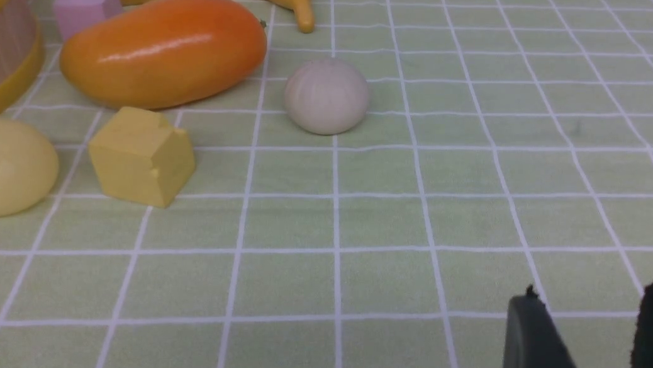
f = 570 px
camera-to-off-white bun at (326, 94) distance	32.7 cm
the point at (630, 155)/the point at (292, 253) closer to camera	the point at (292, 253)
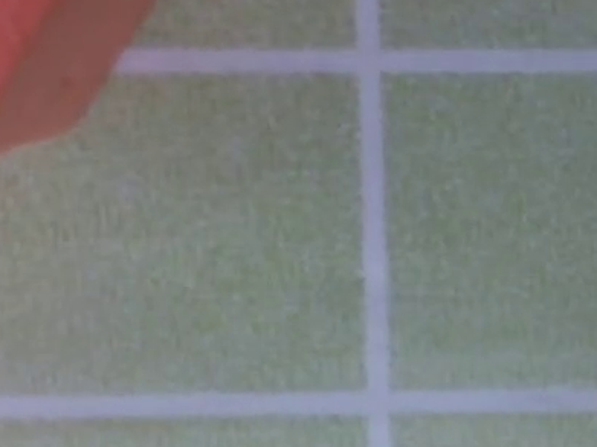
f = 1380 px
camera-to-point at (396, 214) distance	15.6 cm
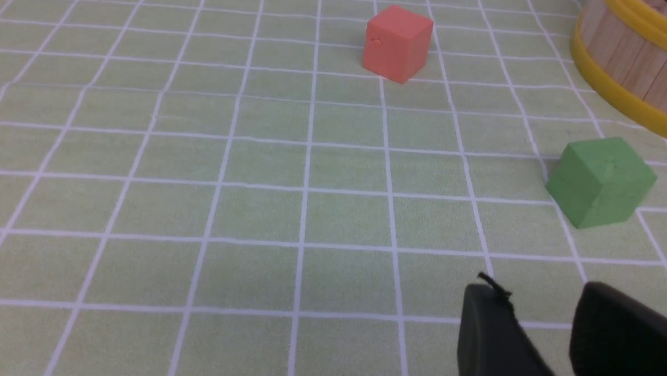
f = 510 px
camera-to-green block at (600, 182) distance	25.9 cm
